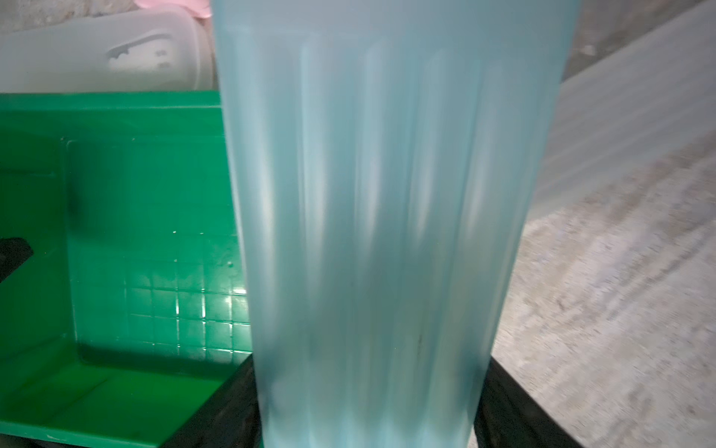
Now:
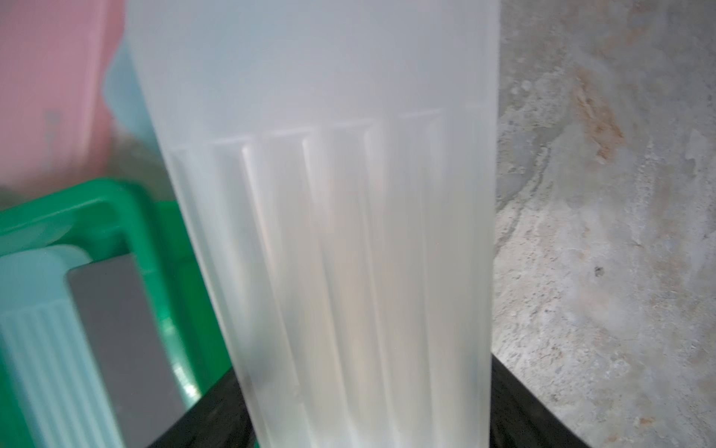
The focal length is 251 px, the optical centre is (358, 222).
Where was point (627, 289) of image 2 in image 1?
out of view
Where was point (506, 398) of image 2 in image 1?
on the gripper
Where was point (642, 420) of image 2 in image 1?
out of view
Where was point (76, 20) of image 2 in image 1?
out of view
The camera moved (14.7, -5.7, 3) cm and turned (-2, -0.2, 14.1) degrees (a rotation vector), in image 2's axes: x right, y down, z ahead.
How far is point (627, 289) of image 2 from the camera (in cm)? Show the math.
Match in image 1: out of view, so can't triangulate
Depth by eye ≈ 16.2 cm
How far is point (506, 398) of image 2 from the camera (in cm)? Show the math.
Match in image 1: it moves with the camera, so can't triangulate
Depth by eye ≈ 7.3 cm
